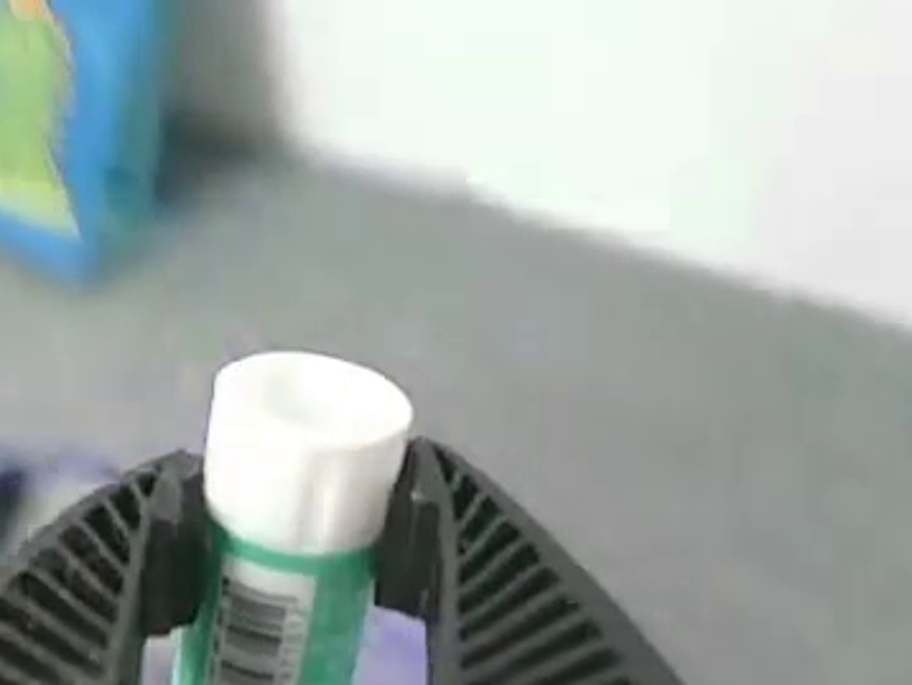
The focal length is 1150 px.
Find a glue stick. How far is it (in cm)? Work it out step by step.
Location: (306, 431)
Opposite edges: (197, 617), (358, 641)
Apparent size = sqrt((358 - 197)^2 + (641 - 617)^2) = 163 px
Actual size ≈ 1.7 cm
Distance from the camera = focal length * actual size / apparent size = 1150 * 1.7 / 163 = 12.0 cm
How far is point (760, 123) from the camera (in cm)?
48.7
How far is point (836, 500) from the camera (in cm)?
43.6
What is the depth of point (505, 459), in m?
0.47
